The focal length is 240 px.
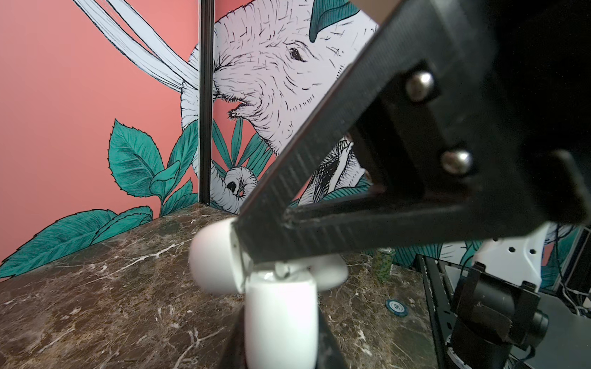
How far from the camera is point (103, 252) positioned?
19.92 inches

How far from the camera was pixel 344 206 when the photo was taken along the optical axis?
0.088m

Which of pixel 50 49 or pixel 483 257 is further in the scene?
pixel 50 49

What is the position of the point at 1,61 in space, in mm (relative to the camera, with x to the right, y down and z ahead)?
(-514, -202, 375)

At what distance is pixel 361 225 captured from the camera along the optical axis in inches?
2.89

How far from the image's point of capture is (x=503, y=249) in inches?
12.56

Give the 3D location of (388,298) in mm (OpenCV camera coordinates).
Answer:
(186, 215, 501)

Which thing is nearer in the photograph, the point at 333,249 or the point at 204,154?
the point at 333,249

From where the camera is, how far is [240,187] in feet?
2.792

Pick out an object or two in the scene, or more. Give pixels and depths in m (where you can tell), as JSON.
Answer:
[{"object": "lid", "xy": [397, 307], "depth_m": 0.478}, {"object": "white charging case", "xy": [279, 329]}]

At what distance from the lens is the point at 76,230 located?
526 millimetres

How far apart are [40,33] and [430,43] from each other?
0.673 metres

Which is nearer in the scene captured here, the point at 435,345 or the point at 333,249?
the point at 333,249

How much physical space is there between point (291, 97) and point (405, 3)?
27.30 inches

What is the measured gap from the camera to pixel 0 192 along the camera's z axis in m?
0.401

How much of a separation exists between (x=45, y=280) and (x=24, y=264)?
0.096m

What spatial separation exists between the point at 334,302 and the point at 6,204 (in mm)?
645

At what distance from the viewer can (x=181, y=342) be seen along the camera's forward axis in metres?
0.345
